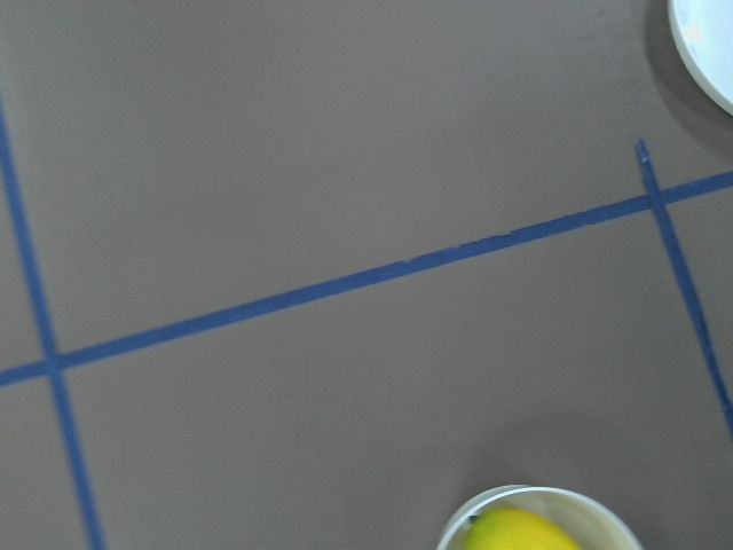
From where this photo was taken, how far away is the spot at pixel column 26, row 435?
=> I'd say 0.338 m.
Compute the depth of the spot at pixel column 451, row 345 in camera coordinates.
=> Looks like 0.339 m.
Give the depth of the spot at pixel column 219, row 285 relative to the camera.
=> Estimated at 0.345 m.
